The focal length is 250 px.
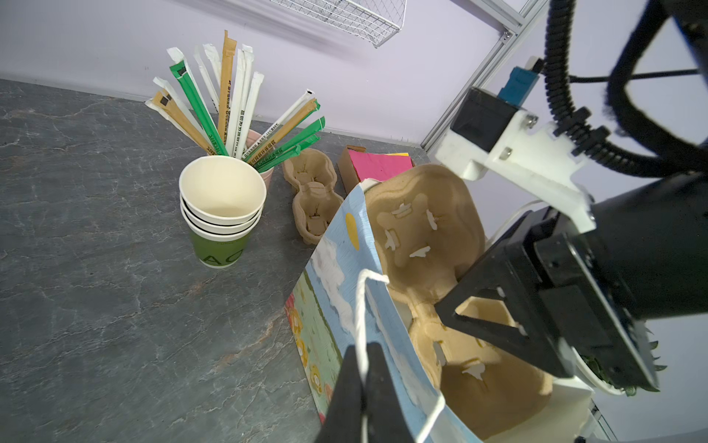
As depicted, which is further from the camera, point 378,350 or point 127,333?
point 127,333

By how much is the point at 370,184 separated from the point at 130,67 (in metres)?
0.55

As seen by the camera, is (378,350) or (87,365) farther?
(87,365)

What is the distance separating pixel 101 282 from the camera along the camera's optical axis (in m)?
0.30

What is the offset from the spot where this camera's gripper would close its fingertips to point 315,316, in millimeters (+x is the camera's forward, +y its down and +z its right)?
(184, 51, -47)

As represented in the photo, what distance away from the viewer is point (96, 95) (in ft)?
1.42

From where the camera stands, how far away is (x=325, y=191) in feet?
1.61

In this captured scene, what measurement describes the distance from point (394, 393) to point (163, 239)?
41.3 cm

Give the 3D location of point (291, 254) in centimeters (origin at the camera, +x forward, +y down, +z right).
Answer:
(43.7, 5.9, -11.7)

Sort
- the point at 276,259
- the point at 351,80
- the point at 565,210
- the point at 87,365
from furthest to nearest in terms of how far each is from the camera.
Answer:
the point at 351,80, the point at 276,259, the point at 87,365, the point at 565,210

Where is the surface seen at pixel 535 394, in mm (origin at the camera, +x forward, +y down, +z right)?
(183, 121, 130)

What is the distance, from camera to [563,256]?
107mm

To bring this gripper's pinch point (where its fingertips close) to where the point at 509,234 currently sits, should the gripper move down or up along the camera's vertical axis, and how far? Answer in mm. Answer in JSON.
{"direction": "up", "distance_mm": 41}

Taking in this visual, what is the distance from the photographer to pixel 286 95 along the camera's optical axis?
602 mm

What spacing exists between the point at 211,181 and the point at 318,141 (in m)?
0.36

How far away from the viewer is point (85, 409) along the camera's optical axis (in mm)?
248

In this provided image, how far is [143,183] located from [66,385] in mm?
253

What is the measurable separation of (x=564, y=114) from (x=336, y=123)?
0.65m

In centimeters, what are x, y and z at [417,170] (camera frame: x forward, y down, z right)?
(21.8, -3.9, 5.1)

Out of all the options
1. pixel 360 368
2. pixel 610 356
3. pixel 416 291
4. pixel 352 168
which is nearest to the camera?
pixel 360 368

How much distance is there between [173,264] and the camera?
0.35m

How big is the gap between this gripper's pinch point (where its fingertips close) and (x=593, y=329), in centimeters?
10.1

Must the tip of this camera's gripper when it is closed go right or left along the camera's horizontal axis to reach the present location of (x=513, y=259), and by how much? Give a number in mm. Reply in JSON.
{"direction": "right", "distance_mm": 80}

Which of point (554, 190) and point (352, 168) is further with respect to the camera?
point (352, 168)

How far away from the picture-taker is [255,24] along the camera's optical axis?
47.3cm

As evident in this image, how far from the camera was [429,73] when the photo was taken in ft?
2.30

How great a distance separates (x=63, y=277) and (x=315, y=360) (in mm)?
311
